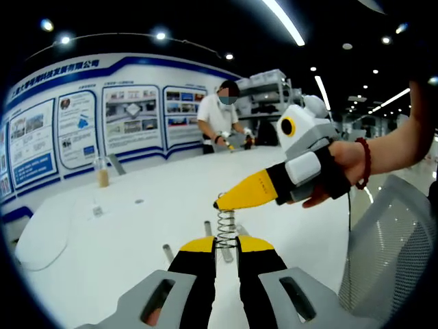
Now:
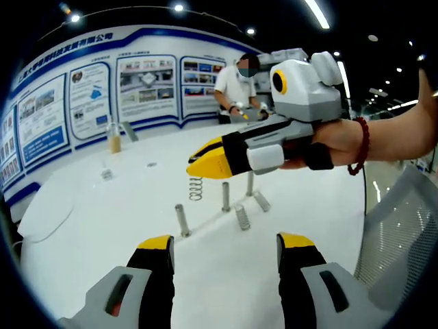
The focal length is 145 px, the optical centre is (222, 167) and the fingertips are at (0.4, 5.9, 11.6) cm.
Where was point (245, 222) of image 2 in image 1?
[229, 255]
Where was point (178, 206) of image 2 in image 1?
[166, 246]
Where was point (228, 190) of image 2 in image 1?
[210, 228]
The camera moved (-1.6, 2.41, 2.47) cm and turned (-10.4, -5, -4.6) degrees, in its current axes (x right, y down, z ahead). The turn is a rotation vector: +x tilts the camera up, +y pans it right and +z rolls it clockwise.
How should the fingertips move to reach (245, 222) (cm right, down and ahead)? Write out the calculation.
Match in image 1: (229, 255)
Lens distortion: too large to triangulate
Estimated depth ≈ 22.6 cm
Right of the camera ≈ 3.8 cm
Down from the camera ≈ 8.9 cm
Offset = (right, down, depth) − fingertips = (3.8, 8.9, 22.6) − (0.4, 5.9, 11.6) = (3.4, 3.0, 11.0) cm
Between the fingers? no
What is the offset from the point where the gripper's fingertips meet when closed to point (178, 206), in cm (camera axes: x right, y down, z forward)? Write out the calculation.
Match in image 1: (166, 246)
Lens distortion: too large to triangulate
Estimated depth ≈ 18.6 cm
Right of the camera ≈ -5.9 cm
Down from the camera ≈ 5.2 cm
Offset = (right, down, depth) − fingertips = (-5.9, 5.2, 18.6) − (0.4, 5.9, 11.6) = (-6.3, -0.7, 7.0) cm
Between the fingers? no
